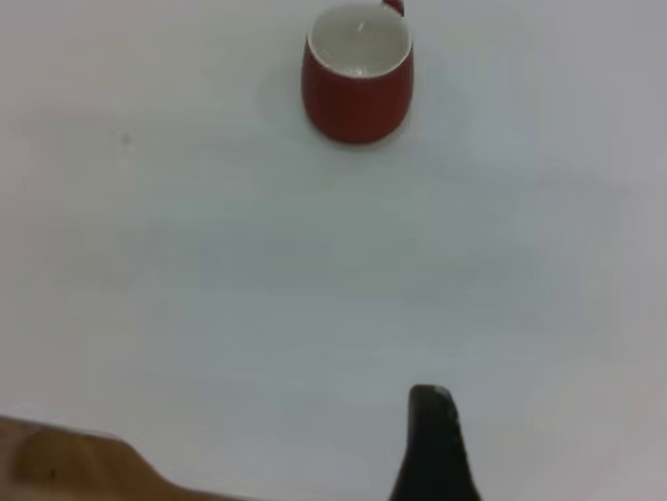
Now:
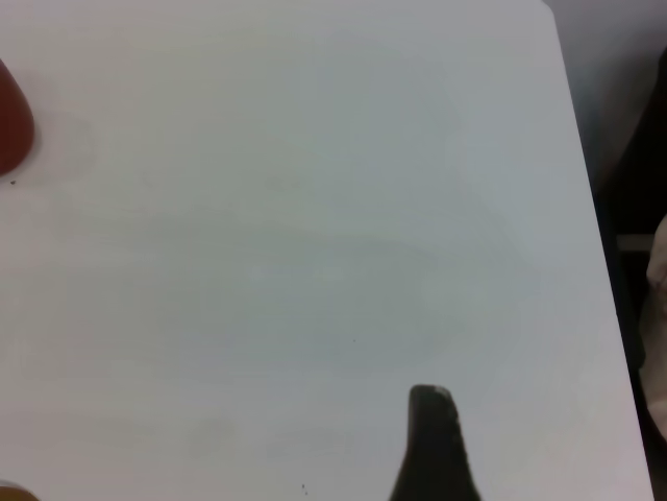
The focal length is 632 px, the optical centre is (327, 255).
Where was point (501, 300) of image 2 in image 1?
[624, 291]
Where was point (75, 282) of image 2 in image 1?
[183, 245]
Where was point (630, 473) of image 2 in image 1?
out of view
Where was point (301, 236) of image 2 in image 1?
[409, 209]
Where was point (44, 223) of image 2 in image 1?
[154, 183]
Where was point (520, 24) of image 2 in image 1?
out of view
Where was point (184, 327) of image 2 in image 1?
[287, 298]
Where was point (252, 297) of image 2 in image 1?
[356, 272]
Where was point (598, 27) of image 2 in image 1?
out of view
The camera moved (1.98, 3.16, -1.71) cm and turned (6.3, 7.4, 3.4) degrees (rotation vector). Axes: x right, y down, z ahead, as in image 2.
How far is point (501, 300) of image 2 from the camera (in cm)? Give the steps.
Same point in image 1: (624, 291)
Lens distortion: small
Without the rotation = (624, 291) rotated by (-6.3, -7.4, -3.4) degrees = (536, 343)
Shift in y = 343 - 300 = 43 px
Pixels from centre = 343 - 255 = 88 px
Depth = (focal length * move down - pixels from centre * move ahead) / shift = (632 * 3.16 - 88 * (-1.71)) / 43 = (1997.12 - (-150.48)) / 43 = 2147.6 / 43 = 49.9 cm
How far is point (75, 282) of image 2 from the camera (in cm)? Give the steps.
Same point in image 1: (183, 245)
Lens distortion: small
Without the rotation = (183, 245) rotated by (-6.3, -7.4, -3.4) degrees = (95, 327)
Shift in y = 327 - 282 = 45 px
Pixels from centre = 327 - 255 = 72 px
Depth = (focal length * move down - pixels from centre * move ahead) / shift = (632 * 3.16 - 72 * (-1.71)) / 45 = (1997.12 - (-123.12)) / 45 = 2120.24 / 45 = 47.1 cm
